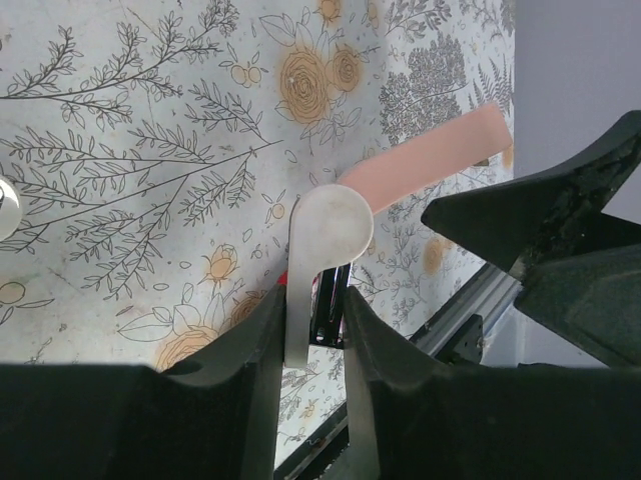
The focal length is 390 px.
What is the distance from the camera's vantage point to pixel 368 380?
0.07 m

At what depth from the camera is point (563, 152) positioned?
0.54 meters

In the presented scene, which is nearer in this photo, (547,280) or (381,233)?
(547,280)

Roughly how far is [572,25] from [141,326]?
0.58 metres

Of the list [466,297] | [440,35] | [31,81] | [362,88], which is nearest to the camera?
[31,81]

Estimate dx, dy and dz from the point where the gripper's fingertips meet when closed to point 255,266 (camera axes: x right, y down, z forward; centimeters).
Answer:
(-3.5, -0.6, 7.7)

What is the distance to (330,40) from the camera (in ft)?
0.80

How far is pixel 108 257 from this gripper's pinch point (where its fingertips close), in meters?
0.09

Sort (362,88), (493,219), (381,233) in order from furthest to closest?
(381,233)
(362,88)
(493,219)

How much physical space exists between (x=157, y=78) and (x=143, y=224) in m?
0.07

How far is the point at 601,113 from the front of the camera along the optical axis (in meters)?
0.49

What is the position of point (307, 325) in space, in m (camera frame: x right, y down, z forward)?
(-0.005, 0.026, 0.127)

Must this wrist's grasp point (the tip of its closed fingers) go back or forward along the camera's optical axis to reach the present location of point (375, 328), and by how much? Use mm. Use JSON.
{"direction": "back", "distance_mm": 49}

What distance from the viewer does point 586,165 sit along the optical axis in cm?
18.0

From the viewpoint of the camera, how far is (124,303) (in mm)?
174

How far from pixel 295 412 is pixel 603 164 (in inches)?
9.15

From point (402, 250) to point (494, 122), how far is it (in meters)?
0.22

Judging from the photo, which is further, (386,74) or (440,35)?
(440,35)

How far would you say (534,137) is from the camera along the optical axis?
0.55 m

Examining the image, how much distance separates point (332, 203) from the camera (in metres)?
0.12

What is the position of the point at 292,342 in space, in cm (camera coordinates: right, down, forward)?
(-1.0, 3.2, 12.7)

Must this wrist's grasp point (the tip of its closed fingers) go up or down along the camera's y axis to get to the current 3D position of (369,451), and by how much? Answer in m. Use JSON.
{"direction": "down", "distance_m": 0.018}

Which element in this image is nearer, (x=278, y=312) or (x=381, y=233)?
(x=278, y=312)

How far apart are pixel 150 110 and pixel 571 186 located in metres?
0.20

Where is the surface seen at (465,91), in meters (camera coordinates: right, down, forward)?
(0.144, -0.156, 0.391)

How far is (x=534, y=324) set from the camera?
66.6 cm

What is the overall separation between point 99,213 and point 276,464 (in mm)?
200
